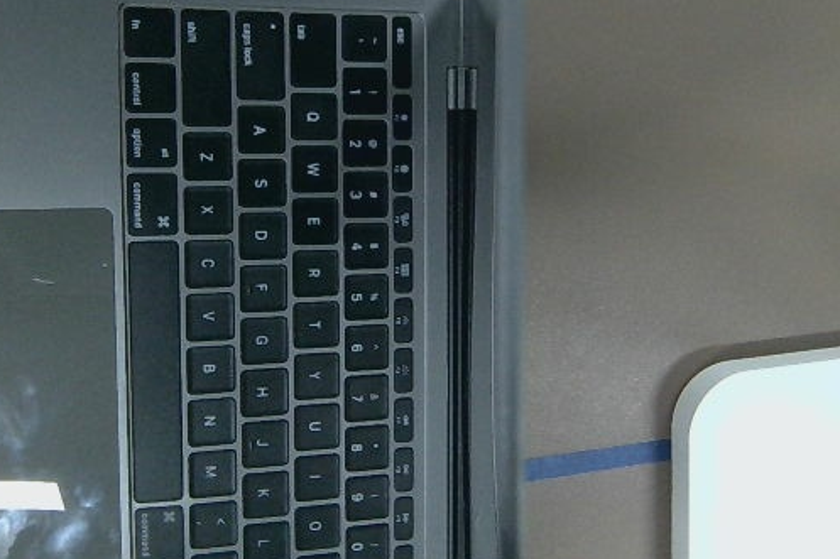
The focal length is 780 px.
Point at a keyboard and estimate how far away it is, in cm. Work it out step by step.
Position in the image: (272, 227)
Edges: (127, 299), (420, 299)
Size in the image = 420 − 127 = 293 px
Actual size ≈ 10.6 cm
Distance = focal length × actual size ÷ size in the image = 780 × 10.6 ÷ 293 = 28.2 cm
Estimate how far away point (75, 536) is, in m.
0.280
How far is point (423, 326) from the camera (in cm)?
30.5
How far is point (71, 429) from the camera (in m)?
0.277
